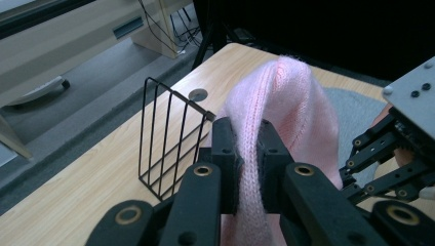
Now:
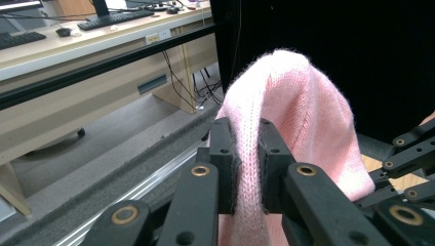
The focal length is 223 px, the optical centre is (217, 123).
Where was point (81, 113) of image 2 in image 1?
[59, 60]
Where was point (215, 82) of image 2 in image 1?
[196, 26]
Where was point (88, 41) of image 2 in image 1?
out of view
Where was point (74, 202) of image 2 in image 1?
[69, 145]
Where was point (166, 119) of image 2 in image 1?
[149, 66]
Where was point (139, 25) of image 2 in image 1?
out of view
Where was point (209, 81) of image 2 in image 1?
[190, 25]
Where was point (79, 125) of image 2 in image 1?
[60, 73]
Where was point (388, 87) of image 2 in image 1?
[359, 13]
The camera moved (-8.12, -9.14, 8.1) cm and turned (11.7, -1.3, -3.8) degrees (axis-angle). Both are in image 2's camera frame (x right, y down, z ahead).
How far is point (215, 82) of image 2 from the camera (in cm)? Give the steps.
Match in image 1: (196, 26)
Lens distortion: small
Without the rotation = (196, 26) rotated by (-11.7, 1.3, 3.8) degrees = (207, 76)
Disparity in x = 207 - 215 = -8 px, too small to triangulate
Depth ≈ 216.3 cm
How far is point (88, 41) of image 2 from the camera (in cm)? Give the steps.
Match in image 1: out of view, so can't triangulate
Depth ≈ 105.9 cm
